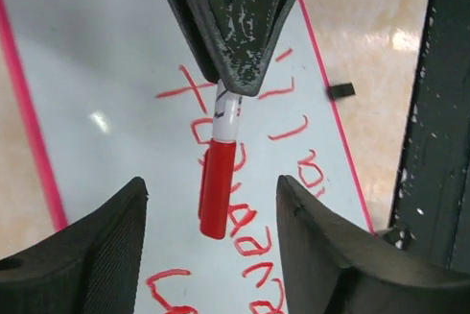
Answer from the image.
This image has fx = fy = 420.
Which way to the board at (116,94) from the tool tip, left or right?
Left, judging by the image.
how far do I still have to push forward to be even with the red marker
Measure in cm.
1.3 cm in the pointing direction.
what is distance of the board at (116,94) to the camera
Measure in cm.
Looks like 23.6 cm.
